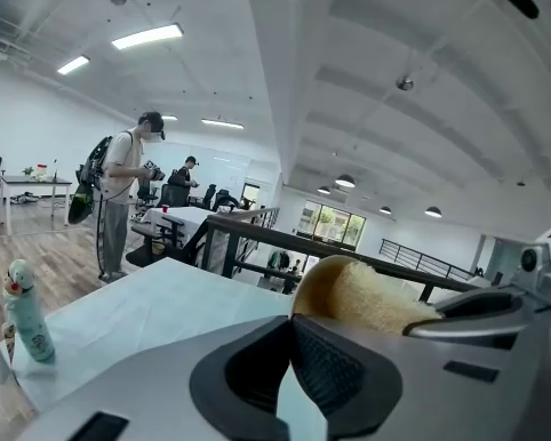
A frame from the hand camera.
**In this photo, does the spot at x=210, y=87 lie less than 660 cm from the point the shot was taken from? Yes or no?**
Yes.

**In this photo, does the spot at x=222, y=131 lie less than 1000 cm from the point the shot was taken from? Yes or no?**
Yes.

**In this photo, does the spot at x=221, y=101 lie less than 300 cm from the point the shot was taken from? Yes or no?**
No.

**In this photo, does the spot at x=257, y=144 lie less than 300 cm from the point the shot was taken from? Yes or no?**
No.

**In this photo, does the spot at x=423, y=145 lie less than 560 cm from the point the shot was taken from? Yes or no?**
Yes.

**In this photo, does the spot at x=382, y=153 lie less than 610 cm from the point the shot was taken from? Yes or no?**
Yes.

